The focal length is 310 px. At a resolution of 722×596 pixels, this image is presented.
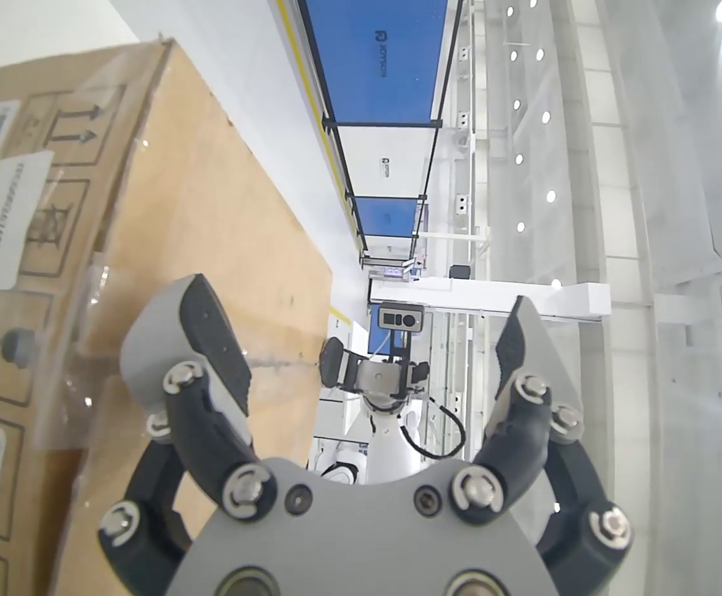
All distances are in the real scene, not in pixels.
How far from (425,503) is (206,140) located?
155 mm

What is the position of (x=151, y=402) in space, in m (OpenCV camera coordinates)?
(-0.056, 0.028, 0.081)

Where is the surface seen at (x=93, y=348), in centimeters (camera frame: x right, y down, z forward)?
(-8.4, 1.6, 9.3)

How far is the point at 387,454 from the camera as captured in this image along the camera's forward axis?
1.489 ft

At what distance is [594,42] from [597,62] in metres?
0.39

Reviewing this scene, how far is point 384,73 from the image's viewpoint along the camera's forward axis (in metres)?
2.42

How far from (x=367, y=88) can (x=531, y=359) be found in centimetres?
312.7

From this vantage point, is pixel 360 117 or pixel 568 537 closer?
pixel 568 537

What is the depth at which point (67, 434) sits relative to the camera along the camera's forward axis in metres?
0.09

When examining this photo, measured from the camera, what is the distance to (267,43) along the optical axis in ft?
5.71

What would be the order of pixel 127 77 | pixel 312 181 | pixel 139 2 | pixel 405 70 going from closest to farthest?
pixel 127 77, pixel 139 2, pixel 405 70, pixel 312 181

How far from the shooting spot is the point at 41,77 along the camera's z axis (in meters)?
0.11

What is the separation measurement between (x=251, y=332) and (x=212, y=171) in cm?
9.1

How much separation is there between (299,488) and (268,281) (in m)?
0.17

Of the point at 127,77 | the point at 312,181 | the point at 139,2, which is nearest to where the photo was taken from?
the point at 127,77

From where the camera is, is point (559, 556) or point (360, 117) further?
point (360, 117)

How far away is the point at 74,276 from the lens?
8.9cm

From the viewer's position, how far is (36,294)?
3.50 inches

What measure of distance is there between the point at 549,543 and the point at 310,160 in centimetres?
304.7

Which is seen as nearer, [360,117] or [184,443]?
[184,443]

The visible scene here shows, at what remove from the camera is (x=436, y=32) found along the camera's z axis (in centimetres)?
203.1

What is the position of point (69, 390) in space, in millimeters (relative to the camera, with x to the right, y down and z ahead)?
(-86, 27, 87)

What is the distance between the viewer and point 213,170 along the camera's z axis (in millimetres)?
140
